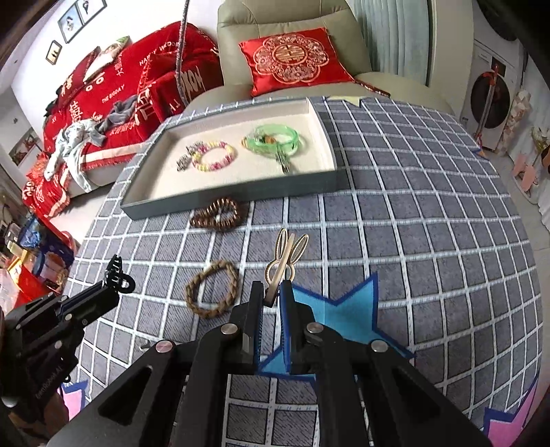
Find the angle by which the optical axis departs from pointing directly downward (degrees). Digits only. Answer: 36
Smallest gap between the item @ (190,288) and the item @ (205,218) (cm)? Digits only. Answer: 4
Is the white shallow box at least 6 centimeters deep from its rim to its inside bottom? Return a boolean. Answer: False
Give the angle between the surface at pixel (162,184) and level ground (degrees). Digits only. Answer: 1
